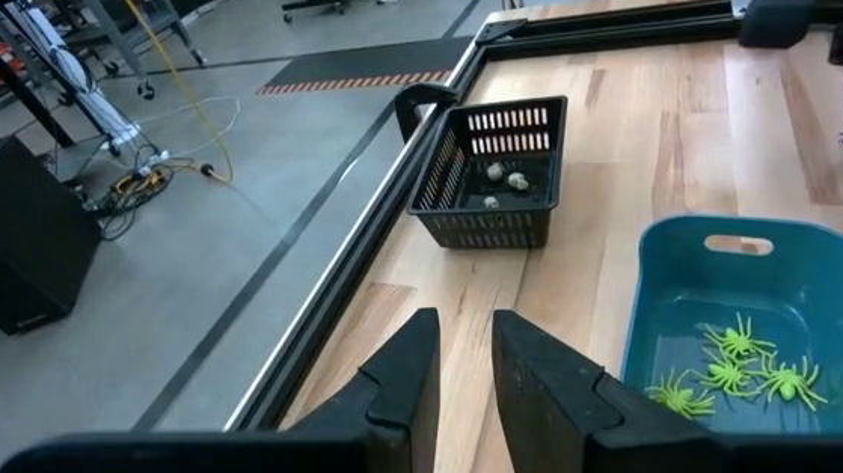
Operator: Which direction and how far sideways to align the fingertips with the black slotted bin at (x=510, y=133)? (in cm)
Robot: right by 7
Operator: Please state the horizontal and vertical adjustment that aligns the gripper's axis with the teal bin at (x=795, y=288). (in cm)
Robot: right by 20, then down by 6
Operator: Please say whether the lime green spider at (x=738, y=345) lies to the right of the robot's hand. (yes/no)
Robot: Yes
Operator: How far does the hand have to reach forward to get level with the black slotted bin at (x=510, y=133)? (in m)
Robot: 0.37
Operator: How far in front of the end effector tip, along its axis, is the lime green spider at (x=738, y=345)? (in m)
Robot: 0.14
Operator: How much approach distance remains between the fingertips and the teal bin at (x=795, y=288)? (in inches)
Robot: 6
